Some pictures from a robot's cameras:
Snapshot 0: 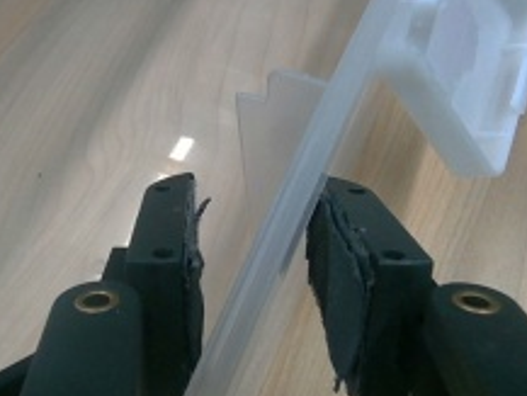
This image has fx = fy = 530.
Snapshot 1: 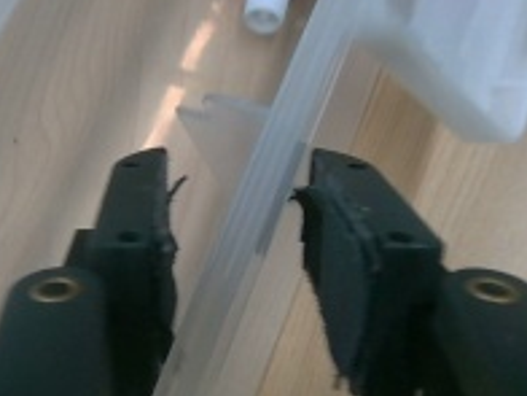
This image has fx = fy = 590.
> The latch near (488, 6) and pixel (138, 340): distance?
about 10.8 cm
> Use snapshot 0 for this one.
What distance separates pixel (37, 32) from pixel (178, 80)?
about 8.1 cm
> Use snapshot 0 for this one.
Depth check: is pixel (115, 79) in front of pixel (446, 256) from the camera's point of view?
no
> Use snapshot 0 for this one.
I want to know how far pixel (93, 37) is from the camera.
about 25.0 cm
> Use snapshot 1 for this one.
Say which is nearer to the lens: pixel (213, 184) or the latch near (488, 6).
the latch near (488, 6)
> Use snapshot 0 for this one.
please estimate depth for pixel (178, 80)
about 23.4 cm
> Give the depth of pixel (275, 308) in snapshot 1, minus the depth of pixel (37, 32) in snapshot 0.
-7.5 cm
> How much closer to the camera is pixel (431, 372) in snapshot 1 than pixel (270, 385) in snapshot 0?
8.5 cm
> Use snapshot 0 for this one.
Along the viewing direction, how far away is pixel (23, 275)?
about 18.5 cm
